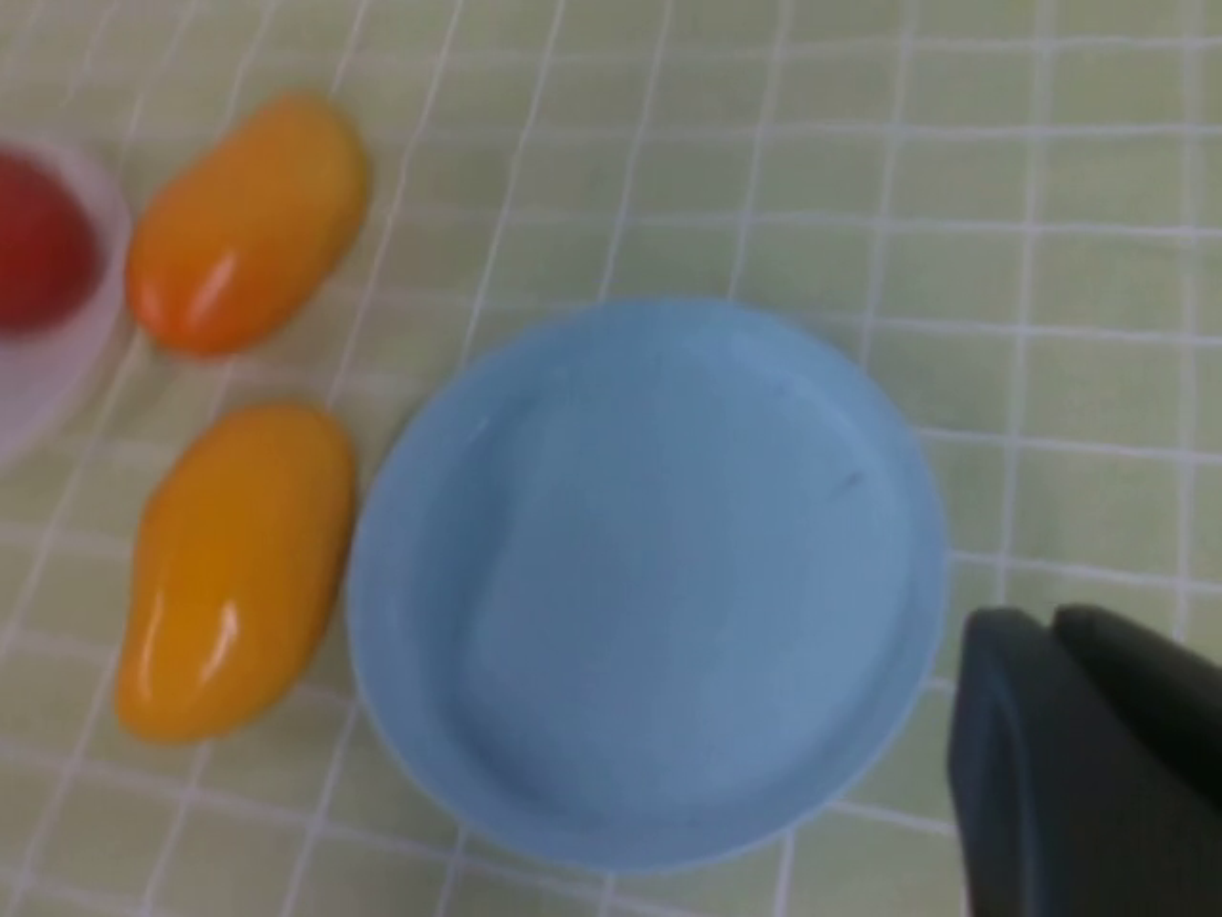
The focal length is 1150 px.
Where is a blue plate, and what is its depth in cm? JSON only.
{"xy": [650, 575], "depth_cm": 38.5}
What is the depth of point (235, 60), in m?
0.550
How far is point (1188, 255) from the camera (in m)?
0.382
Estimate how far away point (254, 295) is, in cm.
42.9
